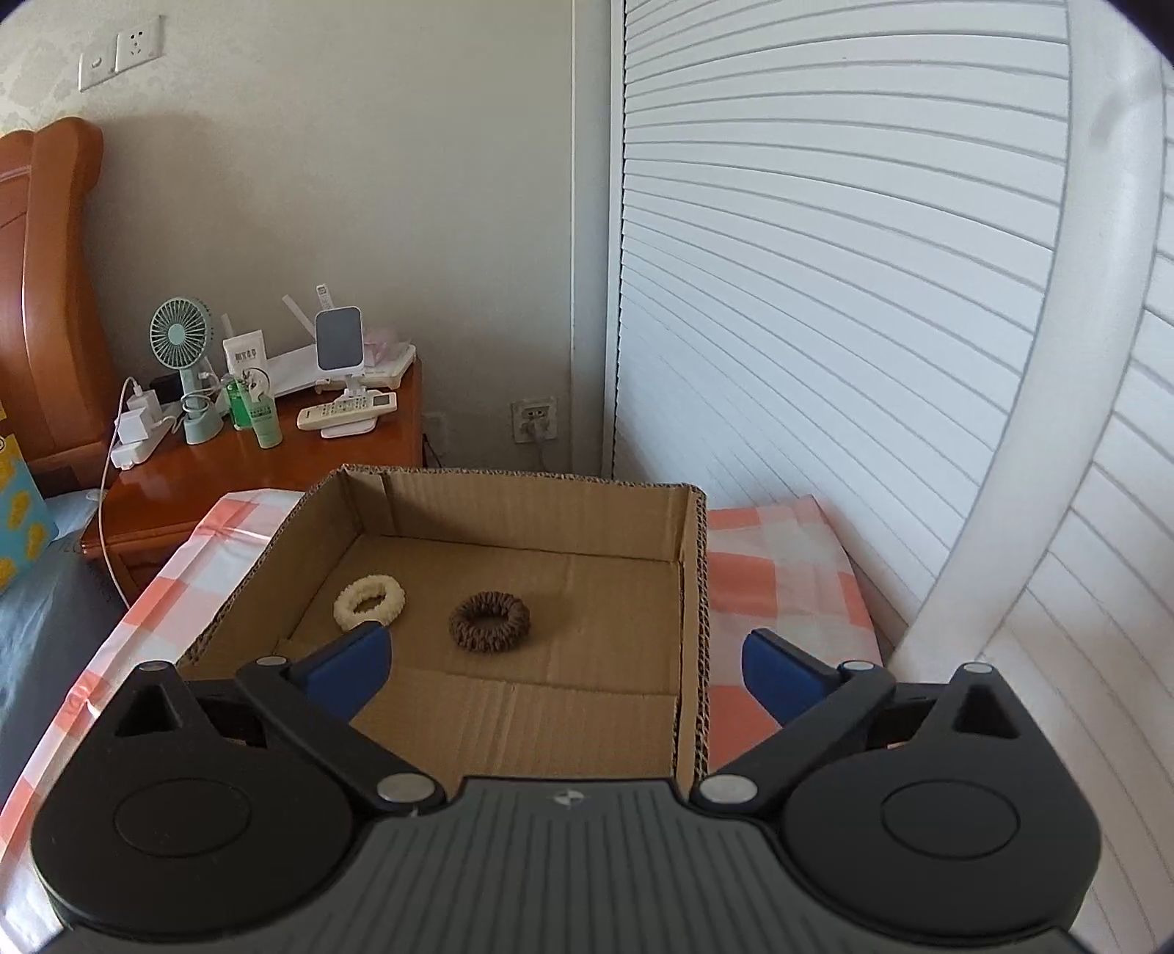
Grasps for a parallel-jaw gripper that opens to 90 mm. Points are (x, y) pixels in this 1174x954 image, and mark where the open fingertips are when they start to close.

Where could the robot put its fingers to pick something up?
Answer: [[431, 641], [546, 619]]

